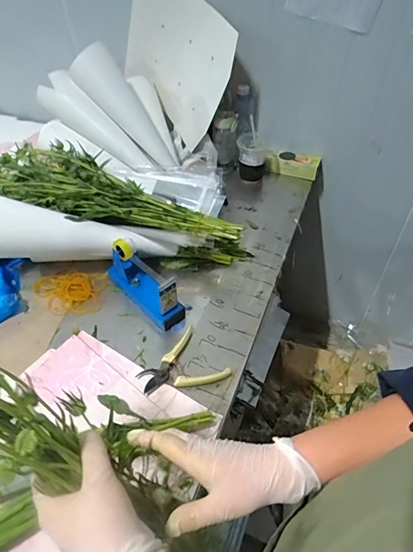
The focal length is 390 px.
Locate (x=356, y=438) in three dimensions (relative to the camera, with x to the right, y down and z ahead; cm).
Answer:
(13.5, 14.6, 34.8)

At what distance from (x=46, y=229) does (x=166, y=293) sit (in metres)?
0.283

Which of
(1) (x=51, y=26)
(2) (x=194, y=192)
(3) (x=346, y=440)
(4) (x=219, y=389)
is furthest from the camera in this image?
(1) (x=51, y=26)

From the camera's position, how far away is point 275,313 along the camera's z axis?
4.378 ft

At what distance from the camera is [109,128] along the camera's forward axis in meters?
0.972

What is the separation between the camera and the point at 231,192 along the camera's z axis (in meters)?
1.045

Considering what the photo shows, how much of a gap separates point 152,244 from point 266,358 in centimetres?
63.9

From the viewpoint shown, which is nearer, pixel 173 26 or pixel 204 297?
pixel 204 297

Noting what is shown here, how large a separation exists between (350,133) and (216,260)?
0.448 m

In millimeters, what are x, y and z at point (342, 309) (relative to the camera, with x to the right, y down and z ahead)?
(479, 117, 1364)

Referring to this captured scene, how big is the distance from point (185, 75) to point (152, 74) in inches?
5.92

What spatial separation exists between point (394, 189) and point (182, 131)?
59.6 centimetres

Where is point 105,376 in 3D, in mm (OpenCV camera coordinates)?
(-186, 186, 717)

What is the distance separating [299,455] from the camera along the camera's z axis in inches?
13.95

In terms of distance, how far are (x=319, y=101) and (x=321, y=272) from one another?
56.8 cm

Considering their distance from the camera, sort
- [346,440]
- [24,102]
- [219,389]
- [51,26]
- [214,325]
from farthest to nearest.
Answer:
[24,102] → [51,26] → [214,325] → [219,389] → [346,440]

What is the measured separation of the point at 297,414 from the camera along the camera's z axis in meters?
1.268

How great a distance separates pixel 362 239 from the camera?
118.4 cm

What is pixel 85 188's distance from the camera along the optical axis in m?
0.824

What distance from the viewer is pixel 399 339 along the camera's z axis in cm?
133.1

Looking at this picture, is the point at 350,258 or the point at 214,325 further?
the point at 350,258

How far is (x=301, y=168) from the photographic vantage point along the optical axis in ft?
3.348
